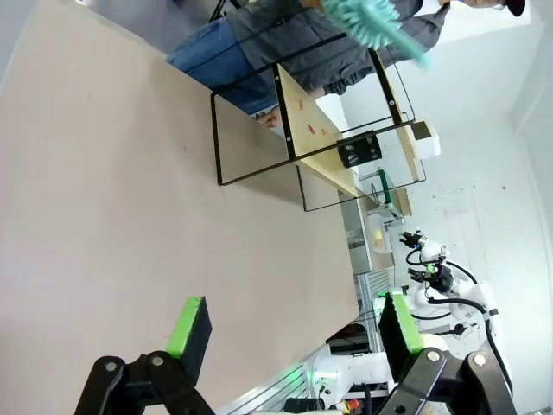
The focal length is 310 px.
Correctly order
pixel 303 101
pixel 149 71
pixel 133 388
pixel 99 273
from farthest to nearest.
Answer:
pixel 303 101 → pixel 149 71 → pixel 99 273 → pixel 133 388

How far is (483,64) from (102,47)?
2.858 meters

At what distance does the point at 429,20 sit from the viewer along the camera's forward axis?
0.739 metres

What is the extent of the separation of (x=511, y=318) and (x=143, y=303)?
3883mm

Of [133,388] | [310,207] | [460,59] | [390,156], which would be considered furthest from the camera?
[390,156]

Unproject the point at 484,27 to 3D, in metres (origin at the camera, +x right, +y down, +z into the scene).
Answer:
(1.378, -1.225, 1.487)

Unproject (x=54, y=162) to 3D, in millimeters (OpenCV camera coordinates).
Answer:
(-254, -56, 294)

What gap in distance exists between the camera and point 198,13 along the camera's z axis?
7.434 feet

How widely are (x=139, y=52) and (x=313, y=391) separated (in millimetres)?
1079

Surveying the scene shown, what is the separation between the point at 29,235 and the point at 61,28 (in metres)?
0.290

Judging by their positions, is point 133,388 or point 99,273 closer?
point 133,388

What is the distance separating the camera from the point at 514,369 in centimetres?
259.6

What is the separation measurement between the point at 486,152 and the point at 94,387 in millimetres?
3964

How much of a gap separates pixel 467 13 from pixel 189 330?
219.8 cm

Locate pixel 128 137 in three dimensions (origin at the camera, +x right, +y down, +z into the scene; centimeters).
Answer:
(-21.0, -10.5, 40.4)

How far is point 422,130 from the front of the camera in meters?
0.676

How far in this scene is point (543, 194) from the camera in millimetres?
2500

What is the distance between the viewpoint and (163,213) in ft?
1.436

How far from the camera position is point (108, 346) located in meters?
0.302

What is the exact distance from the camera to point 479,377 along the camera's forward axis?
0.072 meters

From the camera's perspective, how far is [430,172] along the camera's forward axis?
3.420 meters

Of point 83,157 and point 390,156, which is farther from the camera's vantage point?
point 390,156
